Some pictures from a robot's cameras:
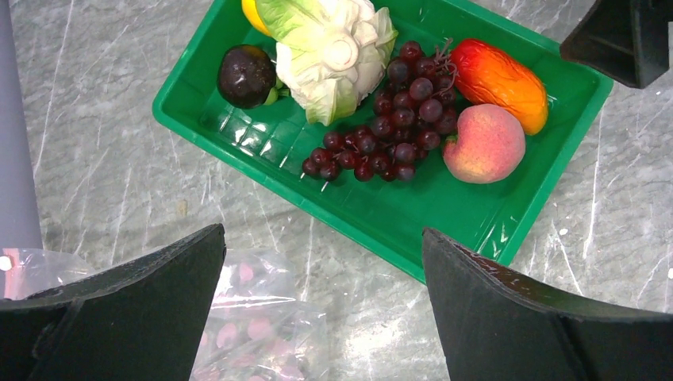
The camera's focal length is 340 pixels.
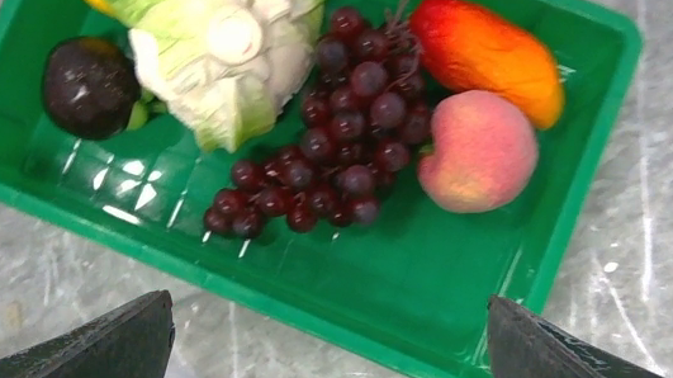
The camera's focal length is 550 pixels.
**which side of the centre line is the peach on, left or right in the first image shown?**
right

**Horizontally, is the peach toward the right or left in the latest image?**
right

